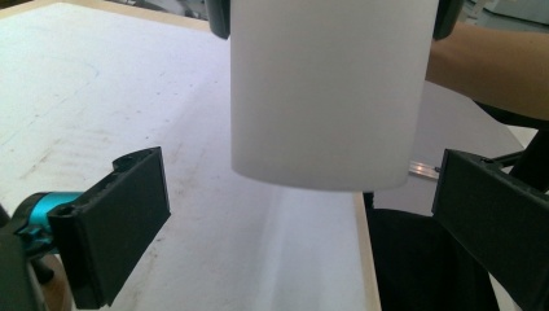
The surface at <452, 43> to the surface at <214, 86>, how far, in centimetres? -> 26.2 cm
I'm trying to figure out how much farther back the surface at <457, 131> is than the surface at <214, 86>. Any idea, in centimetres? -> 114.0 cm
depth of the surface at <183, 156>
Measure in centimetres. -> 25.6 cm
